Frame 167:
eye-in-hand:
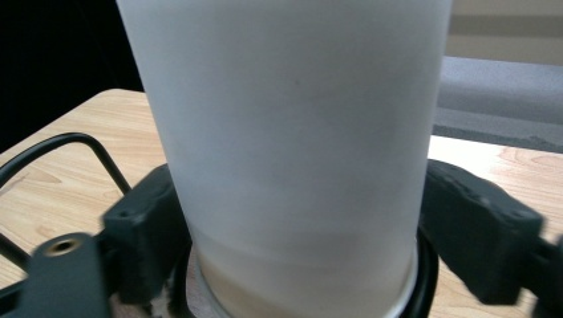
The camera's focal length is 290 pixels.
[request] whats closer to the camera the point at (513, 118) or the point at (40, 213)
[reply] the point at (40, 213)
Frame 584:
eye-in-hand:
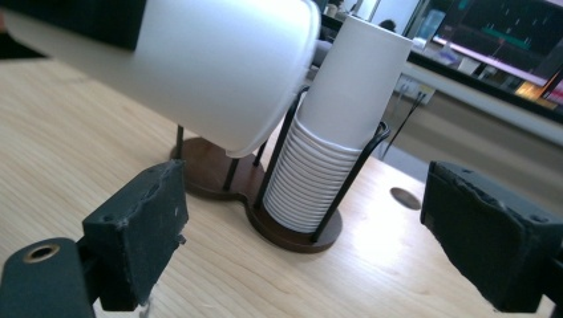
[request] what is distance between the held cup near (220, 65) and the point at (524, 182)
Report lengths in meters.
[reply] 1.717 meters
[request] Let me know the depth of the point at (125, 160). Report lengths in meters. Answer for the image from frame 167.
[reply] 0.341 meters
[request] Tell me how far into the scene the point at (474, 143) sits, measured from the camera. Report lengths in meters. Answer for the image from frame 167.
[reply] 0.320 meters
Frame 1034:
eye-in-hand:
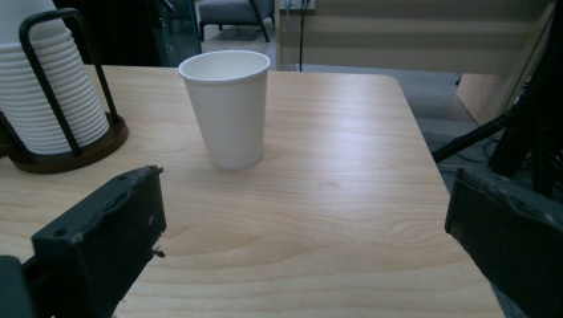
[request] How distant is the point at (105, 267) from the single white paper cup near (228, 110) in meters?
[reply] 0.174 meters
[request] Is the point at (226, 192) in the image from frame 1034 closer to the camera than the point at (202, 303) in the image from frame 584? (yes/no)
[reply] no
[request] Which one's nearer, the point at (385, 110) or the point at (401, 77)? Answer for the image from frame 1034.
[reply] the point at (385, 110)
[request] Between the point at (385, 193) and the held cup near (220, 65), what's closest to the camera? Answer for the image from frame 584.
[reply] the held cup near (220, 65)
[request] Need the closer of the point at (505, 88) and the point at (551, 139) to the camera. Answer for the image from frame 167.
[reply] the point at (551, 139)
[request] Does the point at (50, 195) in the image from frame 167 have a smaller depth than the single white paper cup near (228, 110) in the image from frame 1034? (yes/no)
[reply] no
